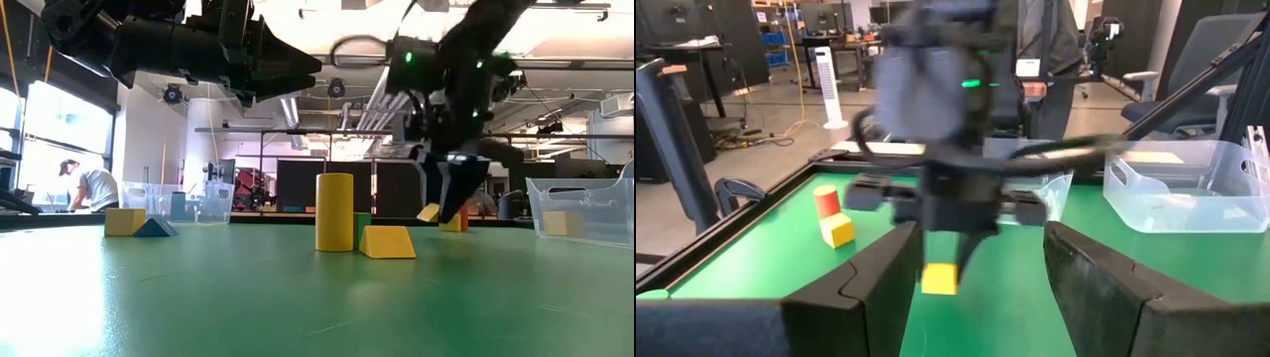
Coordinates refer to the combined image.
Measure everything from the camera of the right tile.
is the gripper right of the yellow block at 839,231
Yes.
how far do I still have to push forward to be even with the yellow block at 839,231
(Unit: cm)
That'd be 26.1 cm.
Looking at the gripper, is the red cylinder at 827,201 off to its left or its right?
left
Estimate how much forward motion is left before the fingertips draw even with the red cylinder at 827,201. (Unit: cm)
Around 28.2 cm forward.
